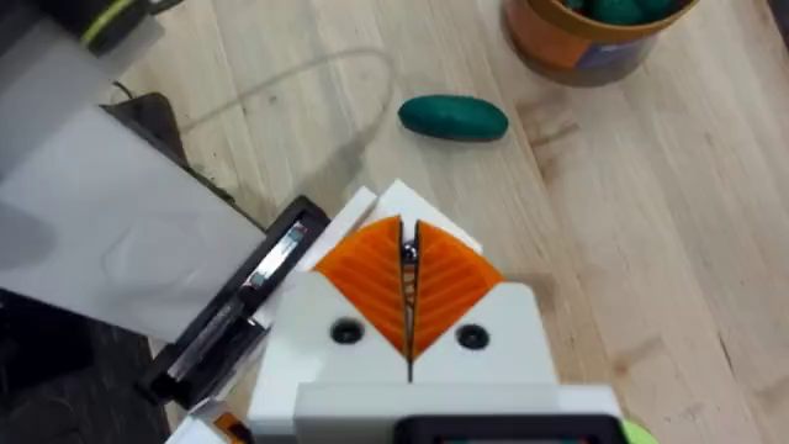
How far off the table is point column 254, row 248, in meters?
0.205 m

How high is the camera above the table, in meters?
0.391 m

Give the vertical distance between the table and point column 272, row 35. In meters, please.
0.000 m

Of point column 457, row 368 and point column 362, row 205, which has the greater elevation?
point column 457, row 368

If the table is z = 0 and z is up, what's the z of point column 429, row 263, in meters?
0.272 m

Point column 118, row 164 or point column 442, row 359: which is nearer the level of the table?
point column 118, row 164

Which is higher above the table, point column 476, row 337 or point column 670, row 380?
point column 476, row 337

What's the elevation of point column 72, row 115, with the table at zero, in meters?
0.277 m

